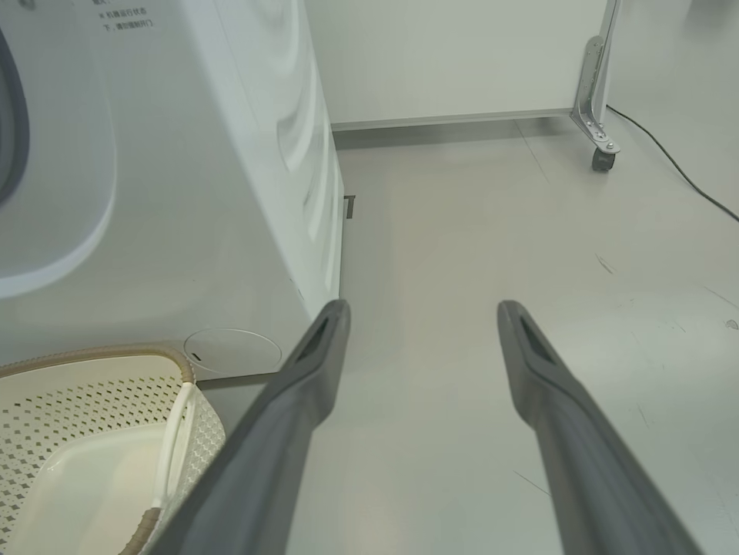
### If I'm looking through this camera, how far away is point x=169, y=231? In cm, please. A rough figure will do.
34 centimetres

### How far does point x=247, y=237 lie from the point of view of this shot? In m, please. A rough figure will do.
0.35 metres

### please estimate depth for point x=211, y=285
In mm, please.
386 millimetres

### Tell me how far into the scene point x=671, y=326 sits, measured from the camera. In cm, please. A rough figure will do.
49 centimetres

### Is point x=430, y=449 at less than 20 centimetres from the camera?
no

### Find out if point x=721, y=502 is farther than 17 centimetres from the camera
yes

